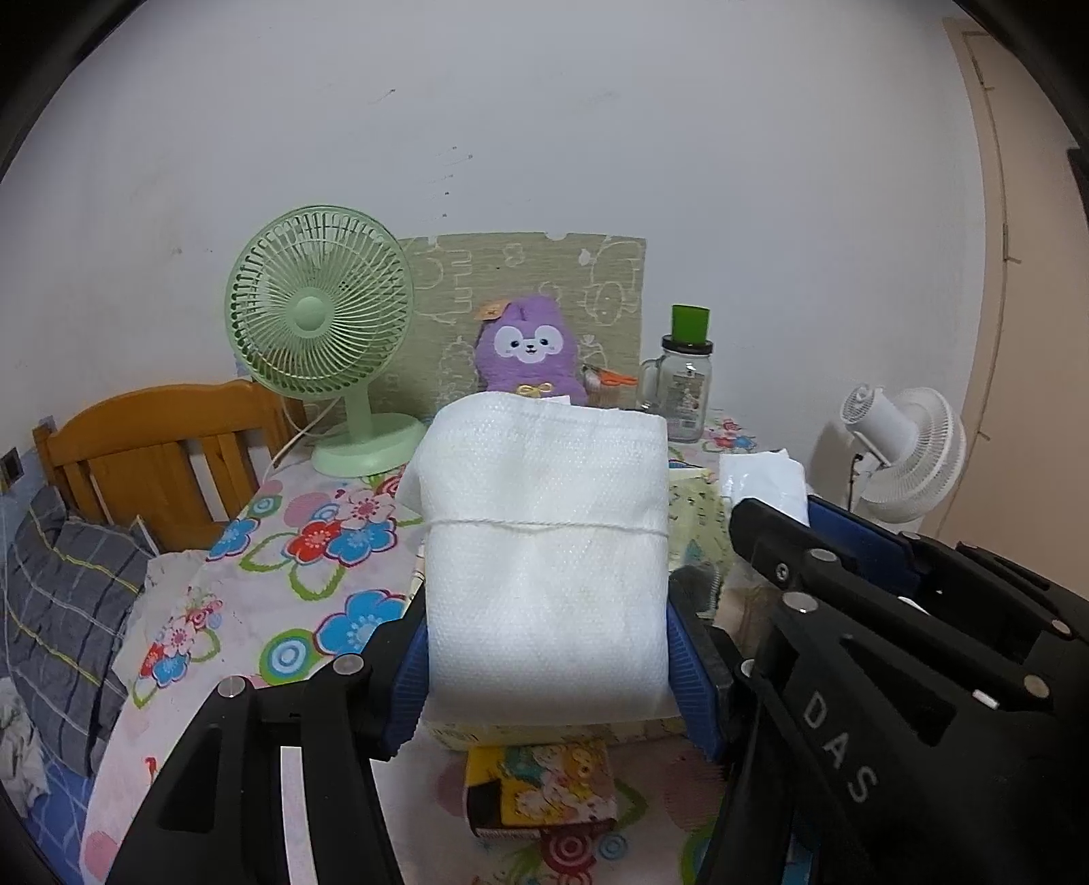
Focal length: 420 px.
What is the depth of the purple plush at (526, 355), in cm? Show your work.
Real span ≈ 13.6 cm
Edge pixels: (476, 366), (575, 345)
Span in pixels = √((575 − 476)² + (366 − 345)²) = 101 px
Distance = focal length × real span ÷ span in pixels = 420 × 13.6 ÷ 101 = 56.6 cm
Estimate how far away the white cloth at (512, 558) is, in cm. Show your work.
Real span ≈ 6.0 cm
Edge pixels: (427, 561), (667, 554)
Span in pixels = √((667 − 427)² + (561 − 554)²) = 240 px
Distance = focal length × real span ÷ span in pixels = 420 × 6.0 ÷ 240 = 10.5 cm
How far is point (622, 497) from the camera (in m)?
0.105
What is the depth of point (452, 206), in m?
0.497
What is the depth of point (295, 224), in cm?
30.1
